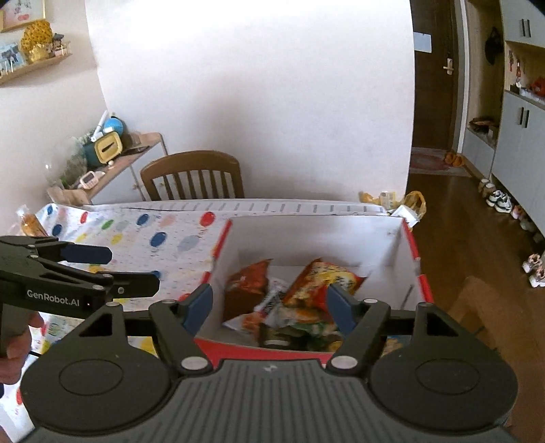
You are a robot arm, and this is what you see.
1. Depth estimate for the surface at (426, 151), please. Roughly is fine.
237cm.
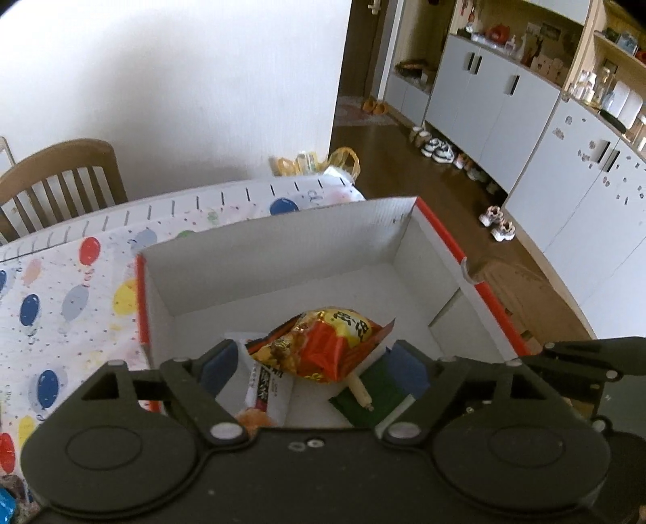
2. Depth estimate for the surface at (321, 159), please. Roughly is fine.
123cm.
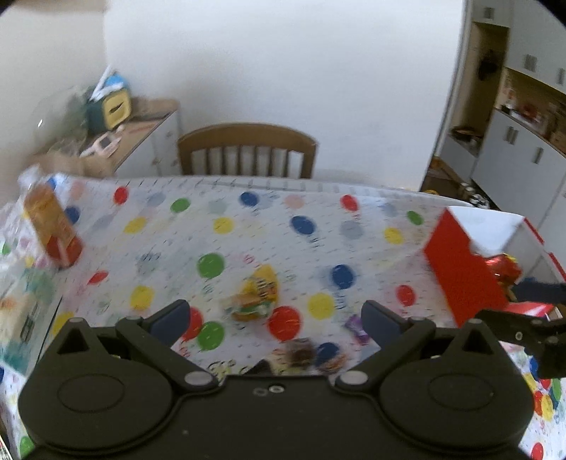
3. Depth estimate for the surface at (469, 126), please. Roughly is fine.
224cm.
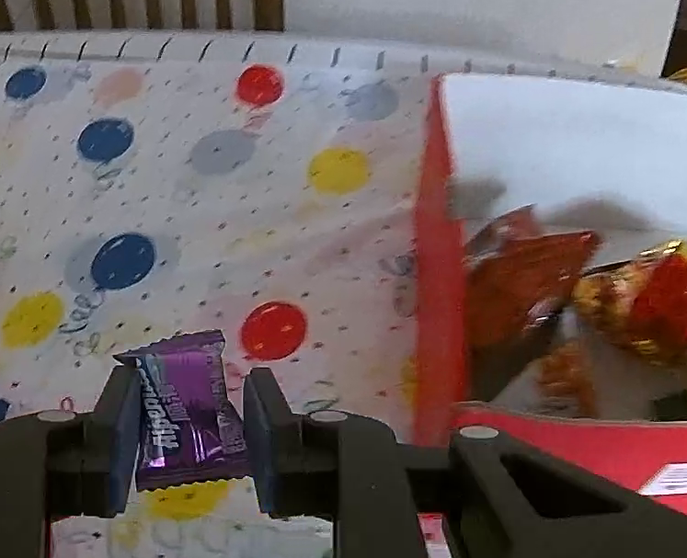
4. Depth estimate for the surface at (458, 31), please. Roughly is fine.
124cm.
